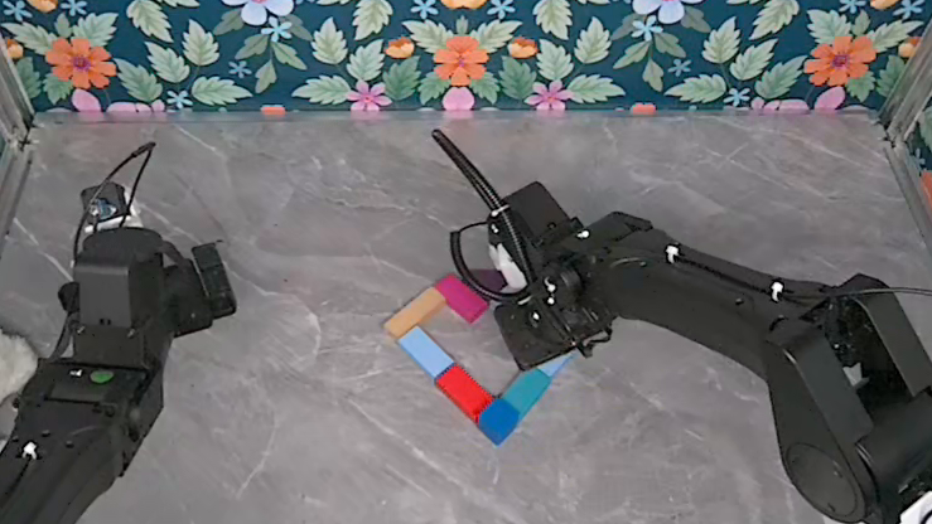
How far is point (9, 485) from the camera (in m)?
0.53
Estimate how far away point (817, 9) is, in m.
1.14
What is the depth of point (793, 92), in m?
1.24
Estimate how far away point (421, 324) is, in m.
1.01
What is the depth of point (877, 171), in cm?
118.5
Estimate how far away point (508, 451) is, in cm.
93.6
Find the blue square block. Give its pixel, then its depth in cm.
(498, 417), 94.6 cm
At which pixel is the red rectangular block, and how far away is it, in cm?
(460, 388), 97.9 cm
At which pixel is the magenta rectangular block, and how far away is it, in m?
(458, 295), 1.029 m
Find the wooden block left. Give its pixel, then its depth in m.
(429, 302), 1.030 m
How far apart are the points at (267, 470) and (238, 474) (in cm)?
2.9
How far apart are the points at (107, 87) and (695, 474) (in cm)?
86.6
